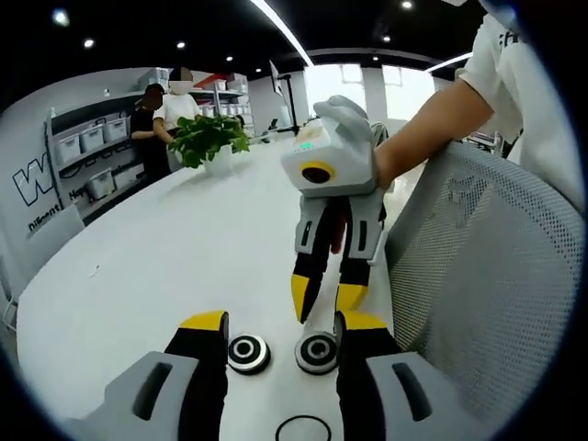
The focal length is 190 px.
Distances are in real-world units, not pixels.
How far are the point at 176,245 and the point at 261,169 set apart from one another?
511 millimetres

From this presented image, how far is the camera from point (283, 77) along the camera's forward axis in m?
1.624

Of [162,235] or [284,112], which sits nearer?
[162,235]

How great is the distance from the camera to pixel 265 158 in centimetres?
97.1

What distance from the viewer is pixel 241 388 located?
126mm

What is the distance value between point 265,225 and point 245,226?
0.040 meters

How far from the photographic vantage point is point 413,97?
3582mm

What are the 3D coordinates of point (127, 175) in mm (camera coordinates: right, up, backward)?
(-1921, 574, -1642)

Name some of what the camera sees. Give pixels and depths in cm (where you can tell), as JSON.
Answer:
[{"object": "potted plant", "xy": [209, 138], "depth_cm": 68.3}, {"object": "loose black rubber ring", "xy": [303, 428]}, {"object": "grey mesh chair", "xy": [478, 277]}]

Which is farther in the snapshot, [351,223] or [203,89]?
[203,89]

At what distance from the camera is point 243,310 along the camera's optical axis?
0.208m

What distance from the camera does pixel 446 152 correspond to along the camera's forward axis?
0.617 ft

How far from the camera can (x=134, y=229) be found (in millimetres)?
448

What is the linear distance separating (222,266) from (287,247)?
10.5cm

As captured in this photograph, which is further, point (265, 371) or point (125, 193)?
point (125, 193)

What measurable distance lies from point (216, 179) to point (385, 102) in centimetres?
524.5

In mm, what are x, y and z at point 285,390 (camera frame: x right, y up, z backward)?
(-4, -144, -123)

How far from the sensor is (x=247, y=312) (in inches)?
8.10
